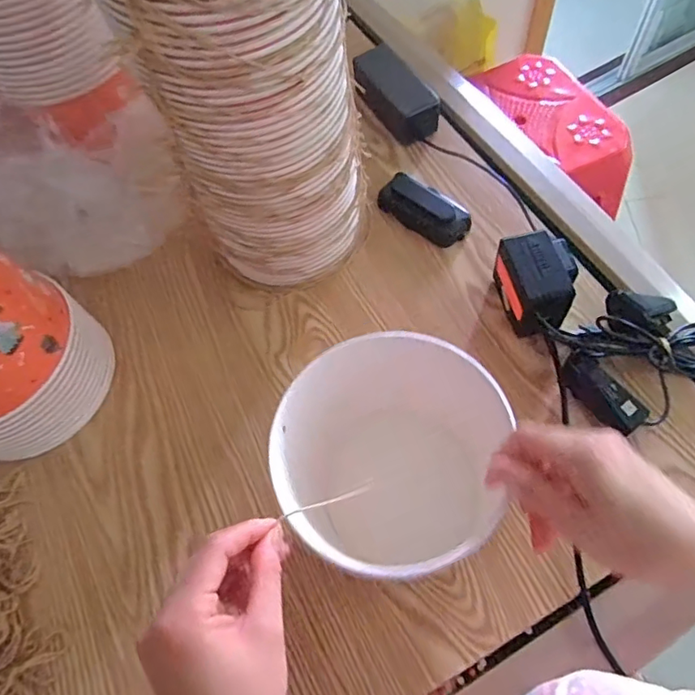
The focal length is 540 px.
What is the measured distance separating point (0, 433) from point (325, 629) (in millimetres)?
325

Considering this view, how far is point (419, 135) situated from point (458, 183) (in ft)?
0.277

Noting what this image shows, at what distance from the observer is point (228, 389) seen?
538mm

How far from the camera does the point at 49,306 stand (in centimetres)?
46.3

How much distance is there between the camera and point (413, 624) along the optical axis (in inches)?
17.24

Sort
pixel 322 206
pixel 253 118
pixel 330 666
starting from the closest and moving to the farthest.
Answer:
1. pixel 253 118
2. pixel 330 666
3. pixel 322 206

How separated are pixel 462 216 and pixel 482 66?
22.74 inches

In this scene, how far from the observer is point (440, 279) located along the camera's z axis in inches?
22.51

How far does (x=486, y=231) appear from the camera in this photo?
588 millimetres

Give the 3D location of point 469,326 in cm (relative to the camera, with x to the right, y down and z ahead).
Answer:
(12.3, -2.2, 54.5)

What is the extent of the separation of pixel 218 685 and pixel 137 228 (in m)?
0.408

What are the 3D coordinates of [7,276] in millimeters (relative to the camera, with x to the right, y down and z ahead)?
(-262, -55, 417)

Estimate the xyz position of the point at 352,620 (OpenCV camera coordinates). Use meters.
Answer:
(0.004, 0.218, 0.443)

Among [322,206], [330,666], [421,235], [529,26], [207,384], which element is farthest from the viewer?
[529,26]

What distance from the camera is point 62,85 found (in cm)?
53.9

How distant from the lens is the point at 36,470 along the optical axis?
1.684 ft

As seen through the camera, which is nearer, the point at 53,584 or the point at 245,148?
the point at 245,148

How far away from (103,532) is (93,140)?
393 millimetres

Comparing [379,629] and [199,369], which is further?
[199,369]

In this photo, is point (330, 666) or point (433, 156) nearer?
point (330, 666)

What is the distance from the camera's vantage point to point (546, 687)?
0.396m

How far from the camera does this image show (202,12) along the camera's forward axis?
310 millimetres

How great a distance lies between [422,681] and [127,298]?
460mm
